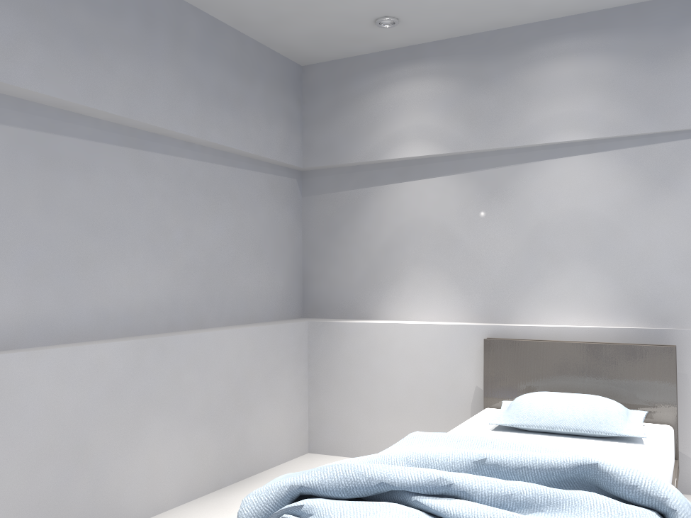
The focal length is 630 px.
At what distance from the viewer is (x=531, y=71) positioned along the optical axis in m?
3.83

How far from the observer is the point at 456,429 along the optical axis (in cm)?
319

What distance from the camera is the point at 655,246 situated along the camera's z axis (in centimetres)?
353

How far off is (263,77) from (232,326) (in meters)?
1.65

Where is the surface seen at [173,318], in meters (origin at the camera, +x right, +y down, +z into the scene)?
(-0.97, 0.33, 3.55)

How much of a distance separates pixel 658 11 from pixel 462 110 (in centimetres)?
121

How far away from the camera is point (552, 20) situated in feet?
12.4

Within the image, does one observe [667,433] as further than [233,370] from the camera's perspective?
No

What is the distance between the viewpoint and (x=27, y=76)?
265cm

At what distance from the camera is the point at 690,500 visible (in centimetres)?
332

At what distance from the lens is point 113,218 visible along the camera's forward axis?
10.5 ft

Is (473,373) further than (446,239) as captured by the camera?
No

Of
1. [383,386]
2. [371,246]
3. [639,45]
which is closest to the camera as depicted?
[639,45]

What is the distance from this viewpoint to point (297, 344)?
4.23 meters

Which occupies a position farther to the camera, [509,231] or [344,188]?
[344,188]

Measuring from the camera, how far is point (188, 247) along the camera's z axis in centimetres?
366

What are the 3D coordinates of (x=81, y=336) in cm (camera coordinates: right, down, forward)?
(-127, 37, 302)

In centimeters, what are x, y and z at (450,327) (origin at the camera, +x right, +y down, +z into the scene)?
(66, 43, 395)

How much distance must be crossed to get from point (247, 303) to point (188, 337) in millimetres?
754

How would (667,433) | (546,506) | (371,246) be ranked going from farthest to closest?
(371,246), (667,433), (546,506)

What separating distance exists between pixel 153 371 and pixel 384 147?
2114mm

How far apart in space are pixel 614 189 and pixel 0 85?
3174 mm

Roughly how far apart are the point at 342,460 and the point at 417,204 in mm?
2185
